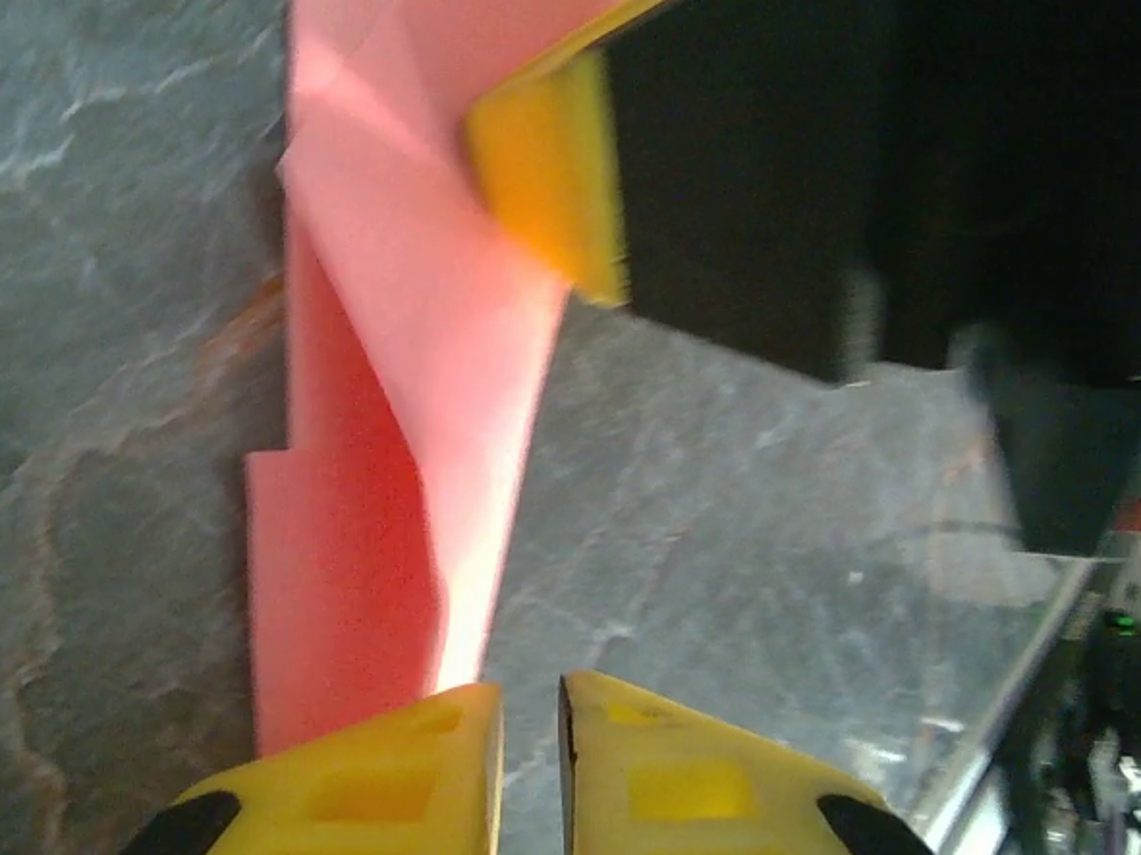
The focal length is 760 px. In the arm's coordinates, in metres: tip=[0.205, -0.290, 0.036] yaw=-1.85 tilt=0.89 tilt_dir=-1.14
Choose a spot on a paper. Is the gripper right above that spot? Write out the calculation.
Paper: pixel (421, 317)
Where the gripper would land: (409, 677)
Error right in the picture ~ 0.001 m
Error up in the picture ~ 0.054 m
Picture right, in the arm's axes = (cos(yaw), sin(yaw)) = (cos(-1.85), sin(-1.85)) = (-0.276, -0.961)
Picture up, in the arm's axes = (-sin(yaw), cos(yaw)) = (0.961, -0.276)
Move = error right * picture right + error up * picture up = 0.001 * (-0.276, -0.961) + 0.054 * (0.961, -0.276) = (0.052, -0.016) m
New position = tip + move = (0.205, -0.290) + (0.052, -0.016) = (0.257, -0.306) m
Distance to move = sqrt(0.052**2 + (-0.016)**2) = 0.054 m
Lined up (within 0.02 m)? 0.054 >= 0.02, so no
